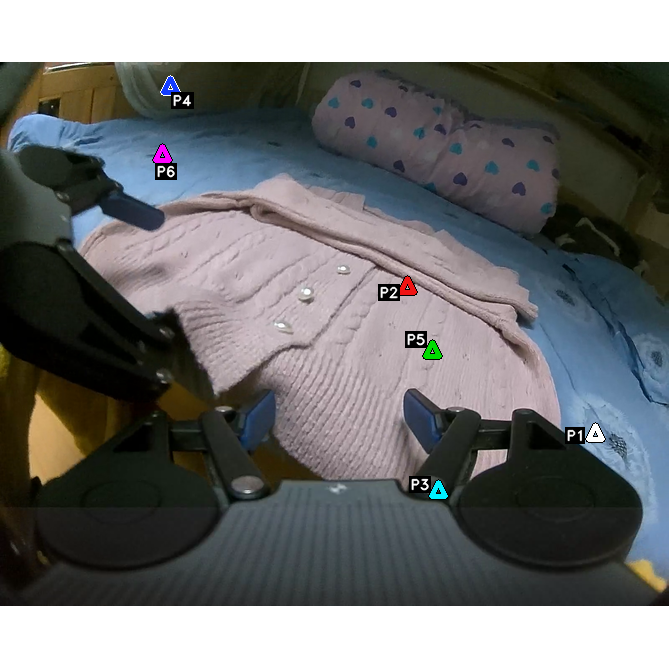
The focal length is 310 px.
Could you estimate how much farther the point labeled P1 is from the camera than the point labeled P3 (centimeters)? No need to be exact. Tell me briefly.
That's about 16 cm.
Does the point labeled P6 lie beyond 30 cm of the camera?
Yes
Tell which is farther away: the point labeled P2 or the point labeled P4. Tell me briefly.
Probably the point labeled P4.
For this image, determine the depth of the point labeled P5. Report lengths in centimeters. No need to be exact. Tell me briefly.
Roughly 25 cm.
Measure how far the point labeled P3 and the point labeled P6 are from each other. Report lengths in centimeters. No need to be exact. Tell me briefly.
~81 cm
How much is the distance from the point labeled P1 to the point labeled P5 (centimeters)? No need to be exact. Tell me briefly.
Estimated: 20 cm.
